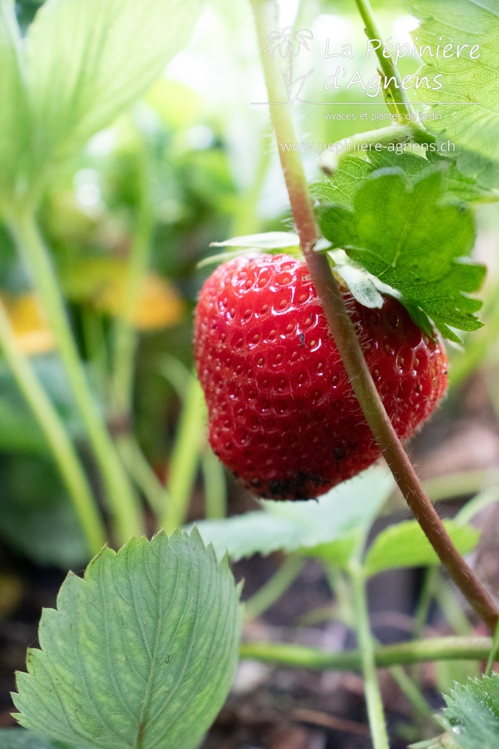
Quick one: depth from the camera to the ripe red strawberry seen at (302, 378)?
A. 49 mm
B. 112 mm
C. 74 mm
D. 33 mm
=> B.
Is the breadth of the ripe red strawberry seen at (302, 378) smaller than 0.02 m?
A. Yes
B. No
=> B.
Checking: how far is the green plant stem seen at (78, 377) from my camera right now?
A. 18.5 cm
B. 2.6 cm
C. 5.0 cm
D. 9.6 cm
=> A.
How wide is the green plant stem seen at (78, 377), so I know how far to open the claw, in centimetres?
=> 0.3 cm
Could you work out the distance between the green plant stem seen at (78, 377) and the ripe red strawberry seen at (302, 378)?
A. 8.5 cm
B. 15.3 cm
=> A.
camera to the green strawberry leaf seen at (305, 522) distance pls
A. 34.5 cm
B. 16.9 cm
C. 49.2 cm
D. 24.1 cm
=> B.
